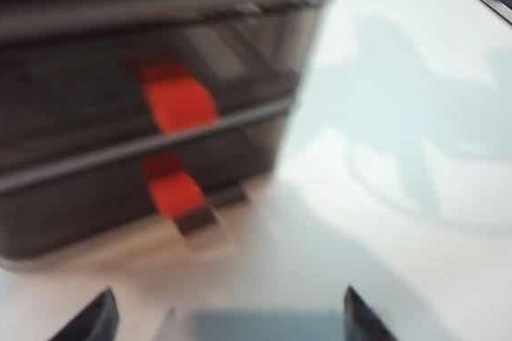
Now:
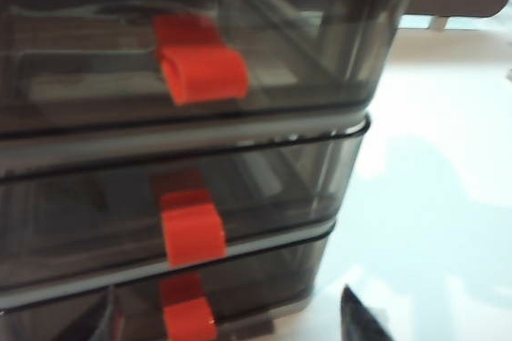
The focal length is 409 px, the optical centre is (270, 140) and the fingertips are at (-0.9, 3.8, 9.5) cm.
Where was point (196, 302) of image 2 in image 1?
[180, 176]
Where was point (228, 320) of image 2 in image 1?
[205, 193]
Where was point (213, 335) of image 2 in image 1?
[201, 203]
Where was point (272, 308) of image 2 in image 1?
[242, 180]
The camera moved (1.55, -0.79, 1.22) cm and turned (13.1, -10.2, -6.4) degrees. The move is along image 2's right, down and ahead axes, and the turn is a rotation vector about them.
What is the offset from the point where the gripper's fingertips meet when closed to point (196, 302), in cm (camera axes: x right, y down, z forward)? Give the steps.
In image 1: (180, 176)
Lens distortion: small
Corrected for the turn = (180, 176) rotated by (-13.1, 10.2, 6.4) degrees = (243, 265)
Parallax in x = 243 - 196 = 47 px
Pixels from centre = 243 - 270 = -27 px
Depth = (focal length * move right - pixels from centre * move ahead) / parallax = (409 * 1.55 - (-27) * 1.22) / 47 = (633.95 - (-32.94)) / 47 = 666.89 / 47 = 14.2 cm
Right of the camera = (x - centre x) * depth / focal length = (196 - 270) * 14.2 / 409 = -2.6 cm
Down from the camera = (y - centre y) * depth / focal length = (302 - 140) * 14.2 / 409 = 5.6 cm
Offset = (right, down, depth) - fingertips = (-2.6, 5.6, 14.2) - (-0.9, 3.8, 9.5) = (-1.7, 1.8, 4.7) cm
If I closed now, would that point be between the fingertips? no
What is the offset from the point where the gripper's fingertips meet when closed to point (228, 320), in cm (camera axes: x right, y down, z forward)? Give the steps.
In image 1: (205, 193)
Lens distortion: small
Corrected for the turn = (205, 193) rotated by (-13.1, 10.2, 6.4) degrees = (266, 287)
Parallax in x = 266 - 228 = 38 px
Pixels from centre = 266 - 270 = -4 px
Depth = (focal length * move right - pixels from centre * move ahead) / parallax = (409 * 1.55 - (-4) * 1.22) / 38 = (633.95 - (-4.88)) / 38 = 638.83 / 38 = 16.8 cm
Right of the camera = (x - centre x) * depth / focal length = (228 - 270) * 16.8 / 409 = -1.7 cm
Down from the camera = (y - centre y) * depth / focal length = (320 - 140) * 16.8 / 409 = 7.4 cm
Offset = (right, down, depth) - fingertips = (-1.7, 7.4, 16.8) - (-0.9, 3.8, 9.5) = (-0.8, 3.6, 7.3) cm
If I closed now, would that point be between the fingertips? no
